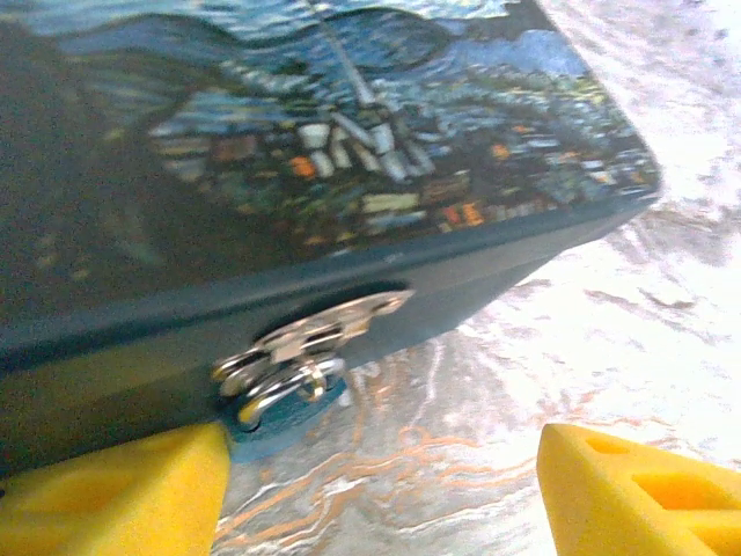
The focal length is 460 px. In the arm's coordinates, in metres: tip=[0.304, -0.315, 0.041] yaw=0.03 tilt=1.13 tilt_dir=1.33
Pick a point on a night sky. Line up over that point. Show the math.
Night sky: at (255, 37)
Spot straight below the gripper: (330, 468)
Error right in the image ~ -0.045 m
Error up in the image ~ 0.043 m
Image right, in the arm's axes = (cos(yaw), sin(yaw)) = (cos(0.03), sin(0.03)) = (1.000, 0.030)
Image up, in the arm's axes = (-sin(yaw), cos(yaw)) = (-0.030, 1.000)
Move = error right * image right + error up * image up = -0.045 * (1.000, 0.030) + 0.043 * (-0.030, 1.000) = (-0.046, 0.042) m
Goal = tip + move = (0.304, -0.315) + (-0.046, 0.042) = (0.258, -0.273) m
Distance to move = sqrt((-0.046)**2 + 0.042**2) = 0.062 m
Lined up to begin with (within 0.02 m)? 0.062 >= 0.02, so no
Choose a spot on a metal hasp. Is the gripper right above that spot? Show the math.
Metal hasp: at (318, 336)
Spot straight below the gripper: (330, 468)
Error right in the image ~ -0.023 m
Error up in the image ~ 0.009 m
Image right, in the arm's axes = (cos(yaw), sin(yaw)) = (cos(0.03), sin(0.03)) = (1.000, 0.030)
Image up, in the arm's axes = (-sin(yaw), cos(yaw)) = (-0.030, 1.000)
Move = error right * image right + error up * image up = -0.023 * (1.000, 0.030) + 0.009 * (-0.030, 1.000) = (-0.023, 0.008) m
Goal = tip + move = (0.304, -0.315) + (-0.023, 0.008) = (0.281, -0.307) m
Distance to move = sqrt((-0.023)**2 + 0.008**2) = 0.024 m
Lined up (within 0.02 m)? 0.024 >= 0.02, so no
